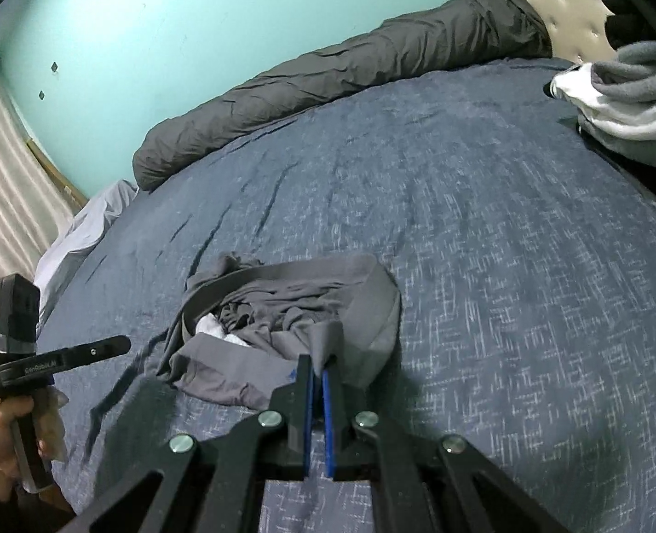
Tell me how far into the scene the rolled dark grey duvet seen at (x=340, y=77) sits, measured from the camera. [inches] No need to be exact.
30in
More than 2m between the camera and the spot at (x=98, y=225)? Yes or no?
No
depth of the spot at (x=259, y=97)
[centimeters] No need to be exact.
86cm
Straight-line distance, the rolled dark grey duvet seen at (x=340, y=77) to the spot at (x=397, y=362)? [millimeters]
879mm
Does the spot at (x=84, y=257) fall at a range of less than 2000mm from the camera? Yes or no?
Yes
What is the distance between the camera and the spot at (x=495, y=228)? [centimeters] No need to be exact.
23cm
